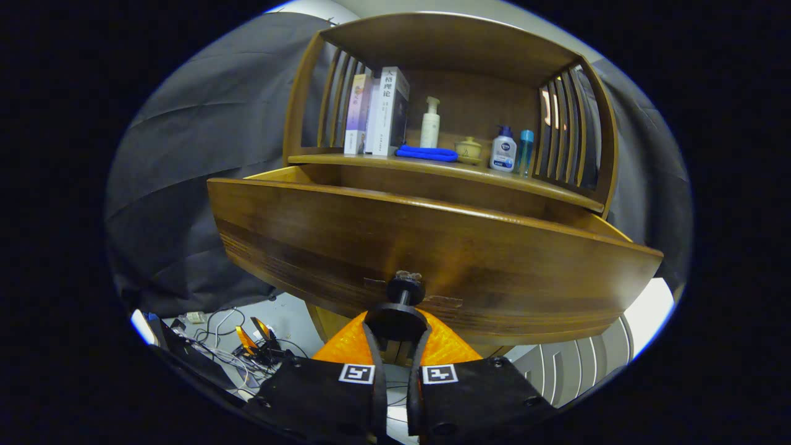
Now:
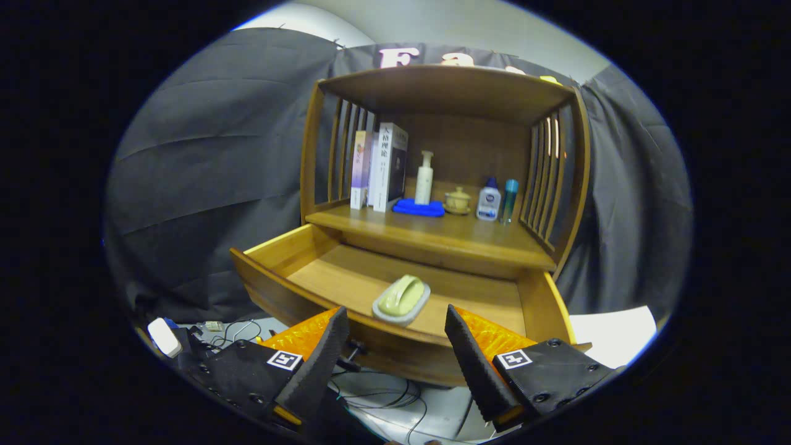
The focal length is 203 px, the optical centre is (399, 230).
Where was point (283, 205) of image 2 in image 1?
hidden
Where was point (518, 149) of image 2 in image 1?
[526, 106]
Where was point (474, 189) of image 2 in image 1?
[484, 141]
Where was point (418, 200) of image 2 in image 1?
[424, 145]
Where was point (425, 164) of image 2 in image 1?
[431, 111]
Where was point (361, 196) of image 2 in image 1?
[357, 140]
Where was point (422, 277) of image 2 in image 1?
hidden
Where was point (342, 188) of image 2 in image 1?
[334, 135]
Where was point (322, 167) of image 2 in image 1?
[310, 133]
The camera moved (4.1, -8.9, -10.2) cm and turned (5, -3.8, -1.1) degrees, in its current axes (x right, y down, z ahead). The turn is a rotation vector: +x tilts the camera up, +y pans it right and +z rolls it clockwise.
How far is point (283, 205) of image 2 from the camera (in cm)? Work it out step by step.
In image 1: hidden, so can't triangulate
Estimated depth ≈ 87.5 cm
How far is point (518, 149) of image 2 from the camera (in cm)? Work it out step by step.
In image 1: (526, 106)
Lens distortion: too large to triangulate
Estimated depth ≈ 51.1 cm
